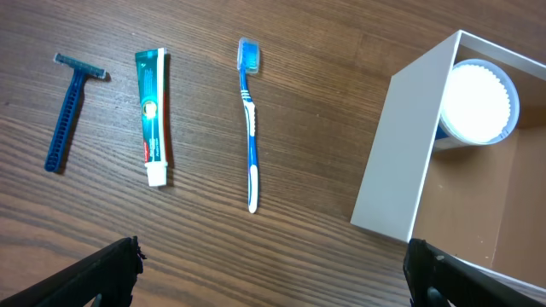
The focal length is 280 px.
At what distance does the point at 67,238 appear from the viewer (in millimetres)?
268

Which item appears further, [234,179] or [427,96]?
[234,179]

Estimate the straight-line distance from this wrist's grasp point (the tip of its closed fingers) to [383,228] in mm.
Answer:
180

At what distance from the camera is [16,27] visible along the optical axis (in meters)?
0.284

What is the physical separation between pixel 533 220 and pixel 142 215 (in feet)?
1.357

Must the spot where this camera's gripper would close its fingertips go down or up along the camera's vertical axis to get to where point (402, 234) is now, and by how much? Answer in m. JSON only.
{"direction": "down", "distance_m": 0.029}

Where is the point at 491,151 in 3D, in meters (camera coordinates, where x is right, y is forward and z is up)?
(0.269, 0.336, 0.004)

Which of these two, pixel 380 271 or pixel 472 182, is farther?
pixel 472 182

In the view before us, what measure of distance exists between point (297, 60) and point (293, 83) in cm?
2.8

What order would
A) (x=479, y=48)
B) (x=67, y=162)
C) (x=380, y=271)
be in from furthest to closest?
(x=380, y=271), (x=67, y=162), (x=479, y=48)

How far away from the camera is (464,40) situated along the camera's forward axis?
23.7 centimetres

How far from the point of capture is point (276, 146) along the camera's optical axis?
11.94 inches

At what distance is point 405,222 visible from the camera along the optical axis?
0.216 metres

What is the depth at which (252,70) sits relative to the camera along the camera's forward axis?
30.3 cm

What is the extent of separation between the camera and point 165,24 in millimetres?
304

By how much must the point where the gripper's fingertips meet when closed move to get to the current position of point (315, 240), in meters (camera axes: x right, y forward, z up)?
(0.047, 0.201, -0.059)

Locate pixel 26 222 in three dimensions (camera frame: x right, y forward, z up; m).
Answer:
(-0.237, 0.265, -0.065)

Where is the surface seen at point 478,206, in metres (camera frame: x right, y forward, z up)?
(0.244, 0.326, -0.062)

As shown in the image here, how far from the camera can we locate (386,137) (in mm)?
294

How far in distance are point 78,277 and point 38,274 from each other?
275 mm

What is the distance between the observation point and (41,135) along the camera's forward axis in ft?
0.901

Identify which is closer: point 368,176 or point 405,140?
point 405,140

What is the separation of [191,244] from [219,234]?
29mm

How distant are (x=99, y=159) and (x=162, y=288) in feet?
0.476

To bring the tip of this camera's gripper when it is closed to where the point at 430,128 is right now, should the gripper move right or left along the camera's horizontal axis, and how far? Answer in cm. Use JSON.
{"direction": "right", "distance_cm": 12.9}

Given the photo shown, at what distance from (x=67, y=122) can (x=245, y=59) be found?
19.1cm

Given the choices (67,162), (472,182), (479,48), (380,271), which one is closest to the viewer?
(479,48)
